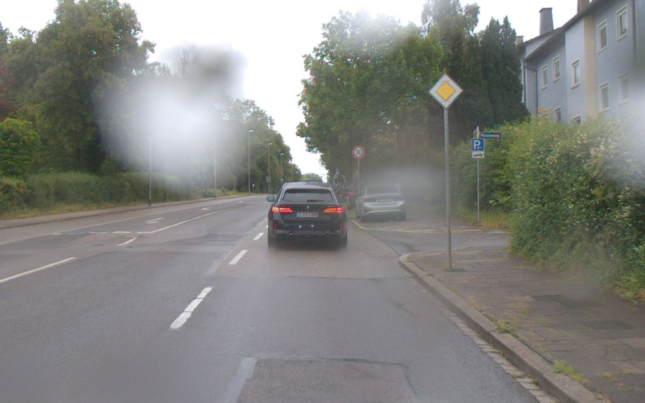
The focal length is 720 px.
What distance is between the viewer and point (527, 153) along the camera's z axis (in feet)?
43.5

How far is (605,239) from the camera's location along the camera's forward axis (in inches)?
398

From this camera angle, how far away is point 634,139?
28.6ft

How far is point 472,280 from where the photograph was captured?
10.1m

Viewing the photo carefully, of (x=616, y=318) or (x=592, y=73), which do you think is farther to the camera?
(x=592, y=73)

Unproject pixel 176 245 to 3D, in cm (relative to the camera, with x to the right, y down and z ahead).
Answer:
(-326, 94, 1605)

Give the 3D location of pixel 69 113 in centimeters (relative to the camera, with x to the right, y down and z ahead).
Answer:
(-1631, -543, 4582)

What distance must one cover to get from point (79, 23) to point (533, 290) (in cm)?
4367

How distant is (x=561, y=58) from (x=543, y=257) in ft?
98.8

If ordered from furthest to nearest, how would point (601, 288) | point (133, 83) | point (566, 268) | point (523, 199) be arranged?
point (133, 83) > point (523, 199) > point (566, 268) > point (601, 288)

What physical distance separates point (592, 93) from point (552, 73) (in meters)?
7.09

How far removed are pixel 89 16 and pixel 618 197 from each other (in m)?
41.4

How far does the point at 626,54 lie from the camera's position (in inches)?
1212

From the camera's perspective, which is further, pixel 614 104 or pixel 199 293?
pixel 614 104

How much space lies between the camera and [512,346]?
22.4 ft

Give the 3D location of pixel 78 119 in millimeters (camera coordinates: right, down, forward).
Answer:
(-15612, -4968, 45428)

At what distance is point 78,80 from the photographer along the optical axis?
4663 cm

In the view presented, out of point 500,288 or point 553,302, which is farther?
point 500,288

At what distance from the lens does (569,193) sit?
11433mm

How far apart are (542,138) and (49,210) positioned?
30.2 meters

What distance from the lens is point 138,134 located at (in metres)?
48.9

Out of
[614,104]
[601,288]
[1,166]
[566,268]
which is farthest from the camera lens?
[1,166]

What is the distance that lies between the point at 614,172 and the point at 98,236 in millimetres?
13857
